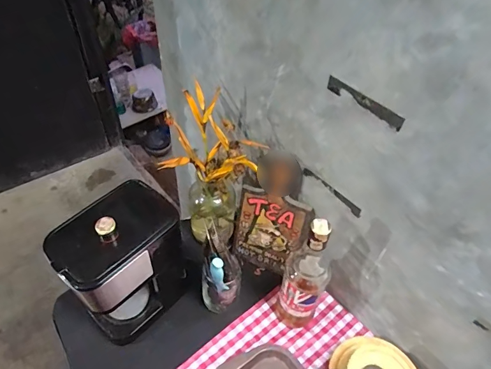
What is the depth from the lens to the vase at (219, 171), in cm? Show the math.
Opposite edges: (195, 81), (203, 241)
Physical span across the view ≈ 34.2 cm
Span in pixels = √((203 - 195)² + (241 - 81)²) = 160 px
Focal length ≈ 360 px
Distance from the camera = focal length × physical span / span in pixels = 360 × 34.2 / 160 = 77.0 cm
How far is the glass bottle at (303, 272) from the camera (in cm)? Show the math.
Opposite edges: (328, 222), (283, 323)
Physical span across the view ≈ 19.3 cm
Span in pixels = √((328 - 283)² + (323 - 222)²) = 111 px
Distance from the camera = focal length × physical span / span in pixels = 360 × 19.3 / 111 = 62.6 cm
